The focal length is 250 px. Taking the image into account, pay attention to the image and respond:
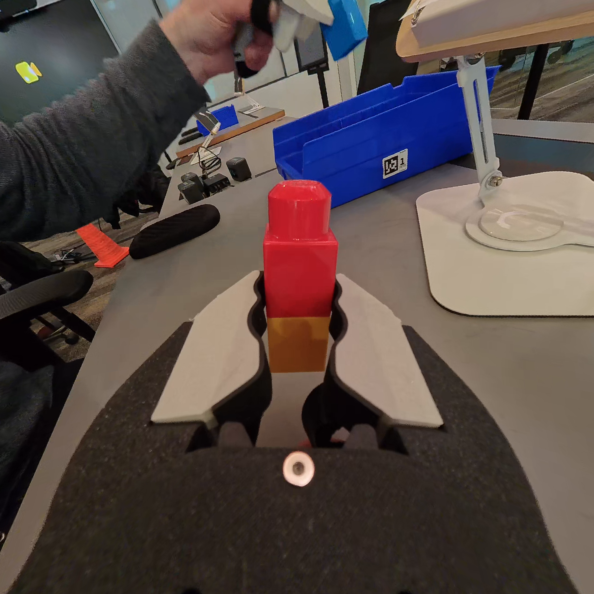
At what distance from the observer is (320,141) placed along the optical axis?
322mm

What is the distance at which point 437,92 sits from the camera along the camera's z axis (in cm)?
32.3

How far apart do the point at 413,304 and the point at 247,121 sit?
1.960m

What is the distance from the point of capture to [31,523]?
17.7 cm

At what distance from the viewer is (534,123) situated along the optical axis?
0.416 m

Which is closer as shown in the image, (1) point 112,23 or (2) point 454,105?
(2) point 454,105

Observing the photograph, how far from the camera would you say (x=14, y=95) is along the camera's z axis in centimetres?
250.0

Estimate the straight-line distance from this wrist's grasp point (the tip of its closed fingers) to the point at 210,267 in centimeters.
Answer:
26.6

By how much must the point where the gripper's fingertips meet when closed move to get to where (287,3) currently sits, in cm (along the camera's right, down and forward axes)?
(-1.0, -29.0, 11.2)

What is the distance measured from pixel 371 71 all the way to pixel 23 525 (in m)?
1.666

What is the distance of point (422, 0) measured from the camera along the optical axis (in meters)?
0.209

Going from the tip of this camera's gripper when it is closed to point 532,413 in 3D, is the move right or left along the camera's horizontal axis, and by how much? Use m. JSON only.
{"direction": "right", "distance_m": 0.134}

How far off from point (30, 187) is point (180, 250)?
195 mm

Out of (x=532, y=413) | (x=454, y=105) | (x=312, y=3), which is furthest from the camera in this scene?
(x=454, y=105)

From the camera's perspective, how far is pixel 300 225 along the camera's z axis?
10.0cm

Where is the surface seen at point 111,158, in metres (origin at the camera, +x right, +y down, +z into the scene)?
(-0.262, -0.195, 0.351)

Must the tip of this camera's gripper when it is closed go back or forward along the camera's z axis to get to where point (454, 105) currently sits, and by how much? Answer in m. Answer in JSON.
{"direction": "forward", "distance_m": 0.197}

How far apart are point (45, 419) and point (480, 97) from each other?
564 mm

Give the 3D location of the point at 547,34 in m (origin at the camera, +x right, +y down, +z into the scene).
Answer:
(0.140, -0.146, 0.139)

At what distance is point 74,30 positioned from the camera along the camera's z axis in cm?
238.3

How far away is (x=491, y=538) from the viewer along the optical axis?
0.041m

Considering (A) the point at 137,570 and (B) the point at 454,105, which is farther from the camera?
(B) the point at 454,105

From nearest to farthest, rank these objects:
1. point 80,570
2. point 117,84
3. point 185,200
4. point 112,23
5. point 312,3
point 80,570 < point 312,3 < point 117,84 < point 185,200 < point 112,23

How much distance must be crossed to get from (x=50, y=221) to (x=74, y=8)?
3636 millimetres

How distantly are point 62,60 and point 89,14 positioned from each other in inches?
19.79

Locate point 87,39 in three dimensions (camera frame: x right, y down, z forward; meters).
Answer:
(-2.055, -2.518, 2.439)

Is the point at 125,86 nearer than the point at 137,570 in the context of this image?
No
